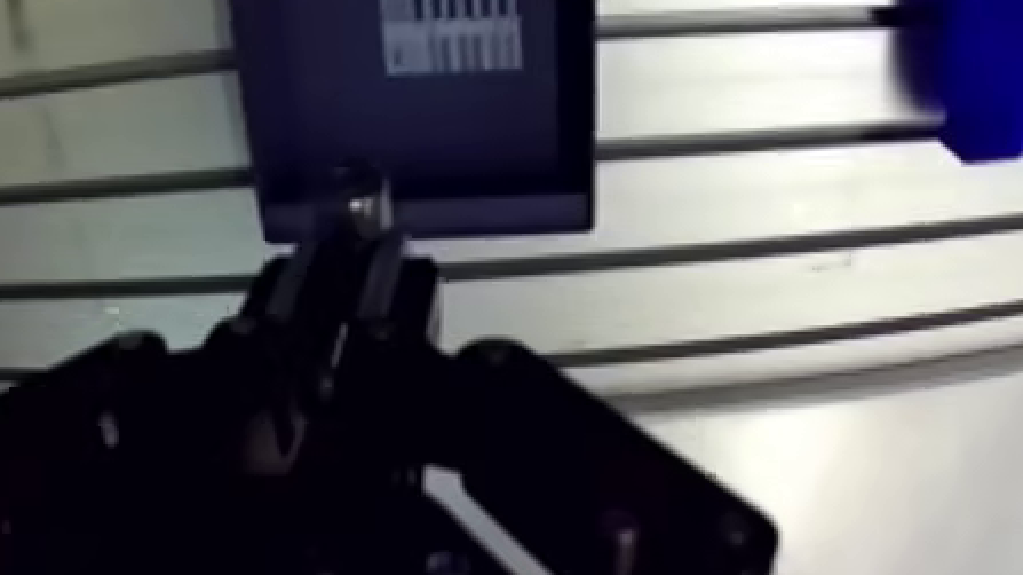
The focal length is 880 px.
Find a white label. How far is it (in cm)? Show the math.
Position in the image: (454, 12)
Edges: (383, 29), (520, 21)
Apparent span = √((520 - 383)² + (29 - 21)²) = 137 px
Real span ≈ 5.0 cm
Depth = focal length × real span / apparent span = 880 × 5.0 / 137 = 32.1 cm
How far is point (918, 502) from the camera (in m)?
0.424
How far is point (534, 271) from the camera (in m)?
0.371
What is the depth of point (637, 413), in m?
0.393
